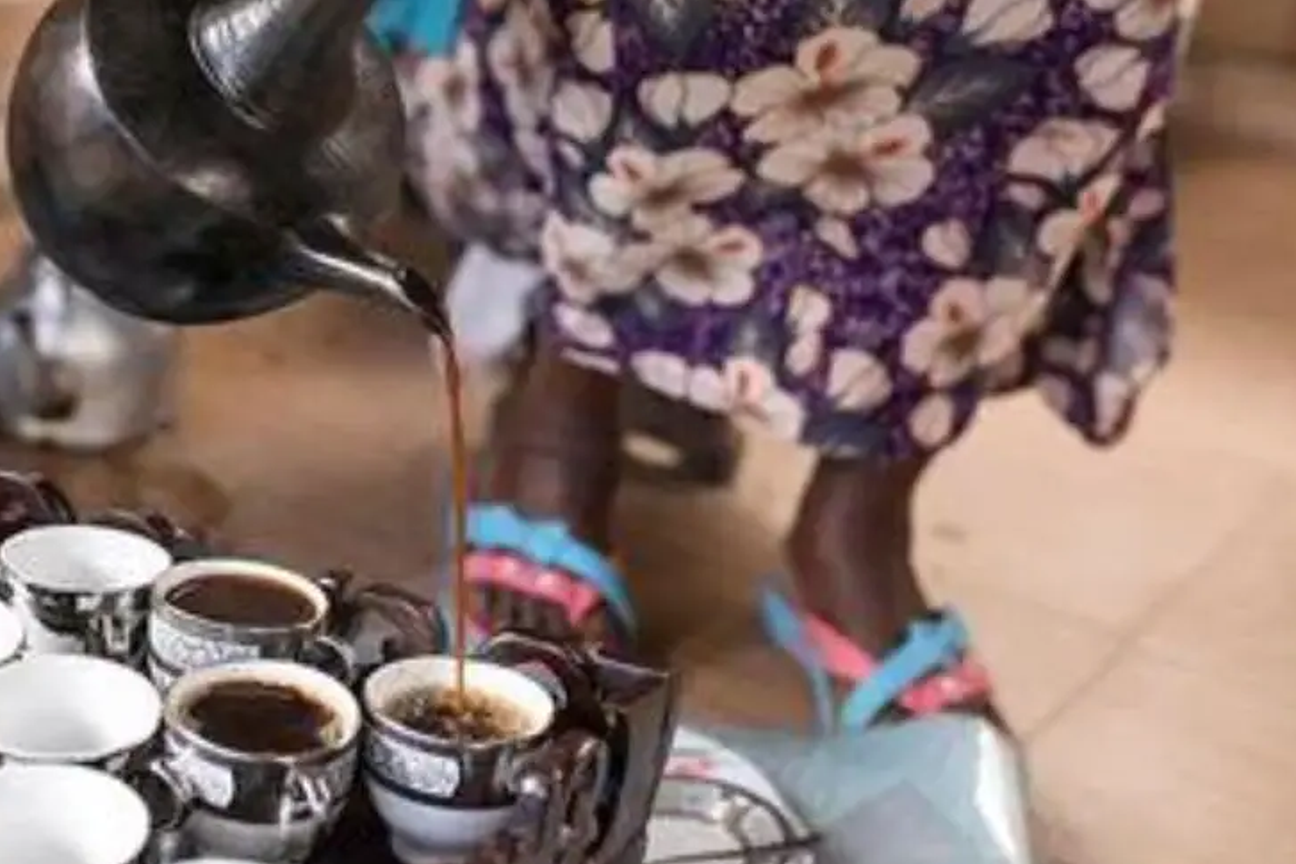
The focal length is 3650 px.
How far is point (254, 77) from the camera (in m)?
1.451
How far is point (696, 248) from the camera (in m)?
1.813
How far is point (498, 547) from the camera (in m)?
1.900
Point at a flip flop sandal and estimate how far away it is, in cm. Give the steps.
Location: (883, 677)
Edges: (769, 640), (990, 688)
Size in pixels = √((990 − 769)² + (688 − 640)²) = 226 px
Real size ≈ 11.3 cm
Depth = focal length × real size ÷ size in pixels = 3650 × 11.3 ÷ 226 = 182.5 cm
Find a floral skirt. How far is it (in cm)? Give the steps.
Location: (851, 109)
Edges: (446, 225), (1191, 13)
Size in pixels = √((1191 − 446)² + (225 − 13)²) = 775 px
Real size ≈ 37.6 cm
Depth = focal length × real size ÷ size in pixels = 3650 × 37.6 ÷ 775 = 177.1 cm
